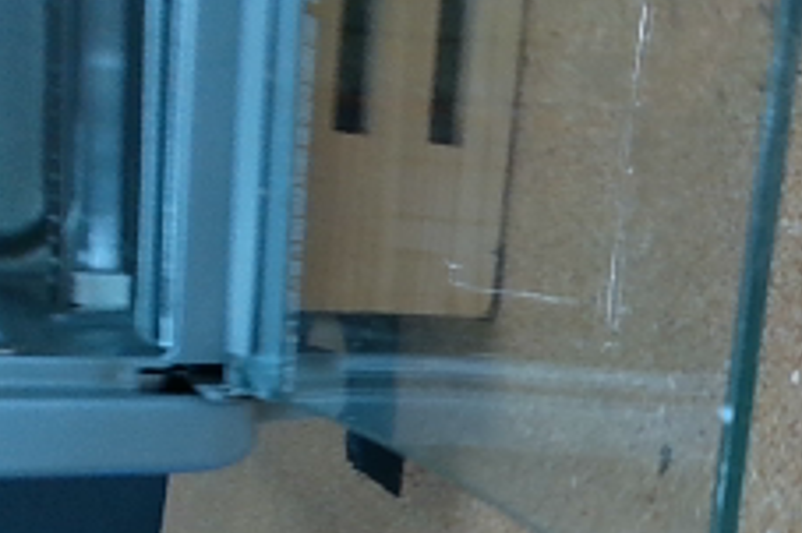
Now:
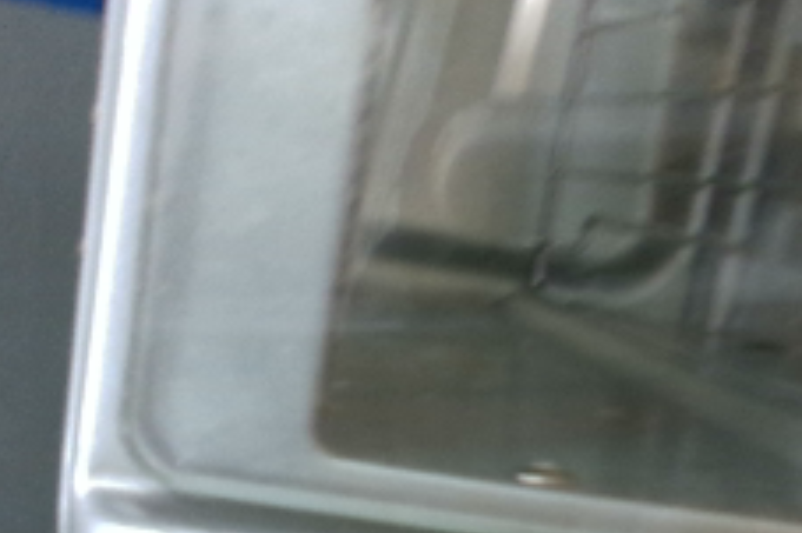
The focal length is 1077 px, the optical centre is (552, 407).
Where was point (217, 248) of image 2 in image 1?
out of view
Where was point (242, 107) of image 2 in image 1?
out of view
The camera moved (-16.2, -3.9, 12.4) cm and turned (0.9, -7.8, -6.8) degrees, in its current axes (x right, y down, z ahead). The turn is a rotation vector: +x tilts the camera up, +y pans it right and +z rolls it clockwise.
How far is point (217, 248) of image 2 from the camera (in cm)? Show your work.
In image 1: out of view, so can't triangulate
Depth ≈ 10.4 cm
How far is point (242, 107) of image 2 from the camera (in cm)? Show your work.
In image 1: out of view, so can't triangulate
Depth ≈ 10.1 cm
